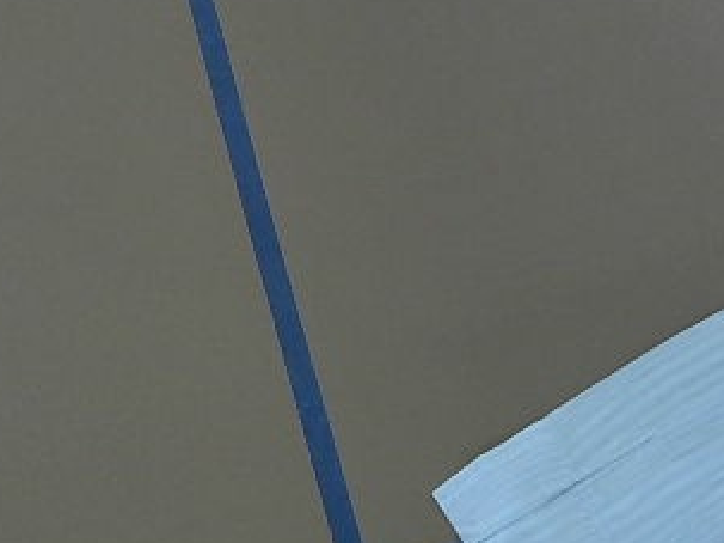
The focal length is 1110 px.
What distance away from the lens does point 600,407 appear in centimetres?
40.5

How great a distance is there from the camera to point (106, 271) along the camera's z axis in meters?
0.43

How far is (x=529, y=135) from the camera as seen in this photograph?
438 millimetres

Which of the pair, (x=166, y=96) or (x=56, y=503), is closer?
(x=56, y=503)

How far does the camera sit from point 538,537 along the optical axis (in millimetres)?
392

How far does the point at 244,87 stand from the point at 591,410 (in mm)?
187

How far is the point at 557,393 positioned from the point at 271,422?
10.7cm

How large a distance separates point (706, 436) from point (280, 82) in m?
0.21

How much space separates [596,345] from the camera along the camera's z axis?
0.41 m

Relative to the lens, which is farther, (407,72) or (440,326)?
(407,72)

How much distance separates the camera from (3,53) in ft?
1.52

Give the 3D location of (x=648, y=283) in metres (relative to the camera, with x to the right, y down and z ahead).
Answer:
(0.109, 0.005, 0.418)

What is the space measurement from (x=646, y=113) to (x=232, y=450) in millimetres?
207

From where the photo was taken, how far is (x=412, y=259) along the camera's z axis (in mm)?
427

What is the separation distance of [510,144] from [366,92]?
6.1 centimetres

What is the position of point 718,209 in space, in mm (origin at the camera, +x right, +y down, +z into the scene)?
(138, -24, 425)

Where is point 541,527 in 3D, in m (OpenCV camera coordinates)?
(0.064, 0.091, 0.393)

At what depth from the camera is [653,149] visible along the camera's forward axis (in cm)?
43.3

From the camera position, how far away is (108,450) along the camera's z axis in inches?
16.30

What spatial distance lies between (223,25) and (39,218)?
0.352 ft

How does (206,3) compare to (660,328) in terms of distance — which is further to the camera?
(206,3)
